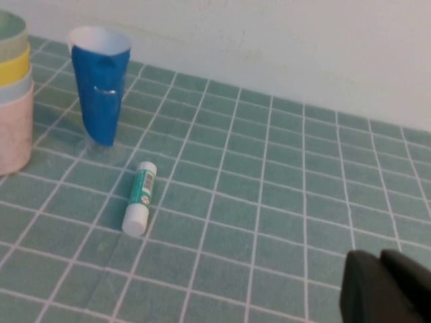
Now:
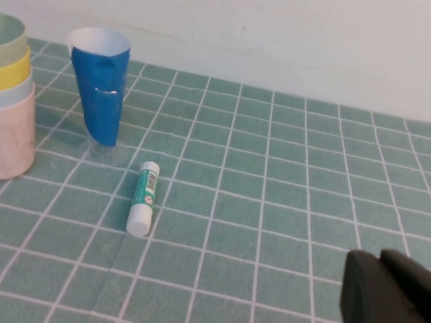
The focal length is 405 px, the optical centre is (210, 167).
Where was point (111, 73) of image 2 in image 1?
[111, 71]
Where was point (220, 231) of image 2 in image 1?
[216, 233]
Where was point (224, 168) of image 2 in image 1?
[221, 170]
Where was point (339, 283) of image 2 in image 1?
[334, 287]
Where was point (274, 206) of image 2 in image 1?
[270, 210]
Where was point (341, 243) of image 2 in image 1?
[336, 248]
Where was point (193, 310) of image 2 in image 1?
[187, 311]
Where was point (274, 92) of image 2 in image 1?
[272, 97]
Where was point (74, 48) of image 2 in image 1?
[74, 47]
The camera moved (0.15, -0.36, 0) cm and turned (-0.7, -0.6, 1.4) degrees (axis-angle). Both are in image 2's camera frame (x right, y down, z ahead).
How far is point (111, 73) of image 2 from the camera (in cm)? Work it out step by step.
In image 1: (111, 71)
Lens distortion: small
Without the rotation = (111, 71) rotated by (0.7, 0.6, -1.4) degrees = (113, 68)
Shift in y = 68 - 73 = -5 px, too small to triangulate
Depth by eye ~ 35.8 cm
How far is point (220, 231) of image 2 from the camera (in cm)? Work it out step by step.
In image 1: (216, 233)
Lens distortion: small
Without the rotation = (216, 233) rotated by (0.7, 0.6, -1.4) degrees = (222, 228)
Shift in y = 228 - 231 = -3 px, too small to triangulate
Depth by eye ~ 38.3 cm
